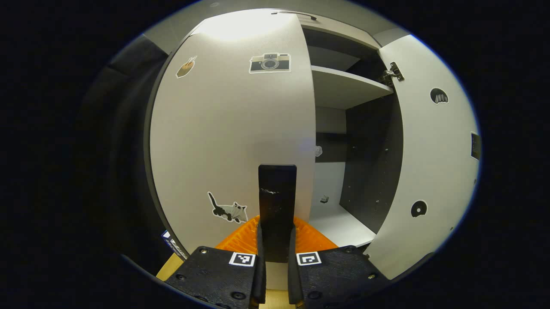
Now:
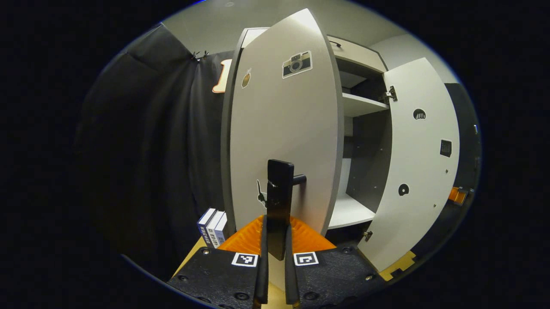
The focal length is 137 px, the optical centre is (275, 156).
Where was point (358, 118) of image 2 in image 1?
[352, 109]
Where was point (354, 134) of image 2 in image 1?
[348, 131]
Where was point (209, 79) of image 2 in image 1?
hidden
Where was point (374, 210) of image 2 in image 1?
[376, 230]
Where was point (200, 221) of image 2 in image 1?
[164, 235]
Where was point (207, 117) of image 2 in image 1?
hidden
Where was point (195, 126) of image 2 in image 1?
hidden
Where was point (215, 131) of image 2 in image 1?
hidden
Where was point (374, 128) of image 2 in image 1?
[374, 122]
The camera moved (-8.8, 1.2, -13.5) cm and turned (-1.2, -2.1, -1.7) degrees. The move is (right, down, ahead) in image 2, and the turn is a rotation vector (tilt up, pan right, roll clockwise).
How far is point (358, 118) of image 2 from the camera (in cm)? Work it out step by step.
Match in image 1: (352, 109)
Lens distortion: too large to triangulate
Depth ≈ 53.8 cm
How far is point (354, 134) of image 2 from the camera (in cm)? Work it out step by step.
Match in image 1: (348, 131)
Lens distortion: too large to triangulate
Depth ≈ 58.7 cm
